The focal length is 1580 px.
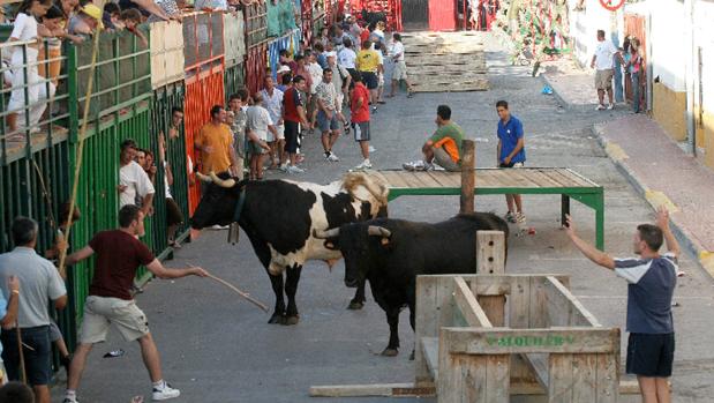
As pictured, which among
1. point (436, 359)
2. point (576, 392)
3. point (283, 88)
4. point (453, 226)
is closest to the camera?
point (576, 392)

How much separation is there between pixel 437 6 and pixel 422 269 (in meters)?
45.5

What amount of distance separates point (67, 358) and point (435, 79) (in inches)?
1328

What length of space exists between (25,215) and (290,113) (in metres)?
15.8

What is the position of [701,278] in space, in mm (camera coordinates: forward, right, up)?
(18500, 4051, -908)

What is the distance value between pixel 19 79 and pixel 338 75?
22.4 metres

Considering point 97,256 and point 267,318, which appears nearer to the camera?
point 97,256

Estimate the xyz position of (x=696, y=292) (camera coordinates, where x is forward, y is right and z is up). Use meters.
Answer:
(17.70, 3.81, -1.02)

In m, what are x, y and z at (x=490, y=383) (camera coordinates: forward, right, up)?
(10.37, 0.88, -1.20)

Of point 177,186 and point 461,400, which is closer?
point 461,400

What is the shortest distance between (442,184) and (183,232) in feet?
12.0

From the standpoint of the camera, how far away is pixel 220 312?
17.1 metres

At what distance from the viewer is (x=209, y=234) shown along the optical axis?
73.2 feet

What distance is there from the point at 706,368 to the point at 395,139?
20.6m

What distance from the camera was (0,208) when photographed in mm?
12688

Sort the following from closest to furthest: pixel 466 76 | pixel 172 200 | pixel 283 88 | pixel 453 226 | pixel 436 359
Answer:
pixel 436 359 < pixel 453 226 < pixel 172 200 < pixel 283 88 < pixel 466 76

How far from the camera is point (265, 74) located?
111ft

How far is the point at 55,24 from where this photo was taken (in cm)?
1520

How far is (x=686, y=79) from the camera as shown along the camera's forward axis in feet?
101

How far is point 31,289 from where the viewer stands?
460 inches

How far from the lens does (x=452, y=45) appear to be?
4853 cm

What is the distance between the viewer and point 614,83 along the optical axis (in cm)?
4022

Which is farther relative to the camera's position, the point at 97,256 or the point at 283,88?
the point at 283,88
